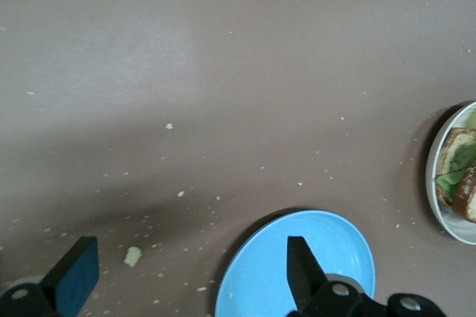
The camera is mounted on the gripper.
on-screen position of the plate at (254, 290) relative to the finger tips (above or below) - Below.
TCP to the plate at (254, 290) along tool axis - 0.18 m.
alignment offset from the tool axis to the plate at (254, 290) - Right by 0.05 m, down by 0.14 m.
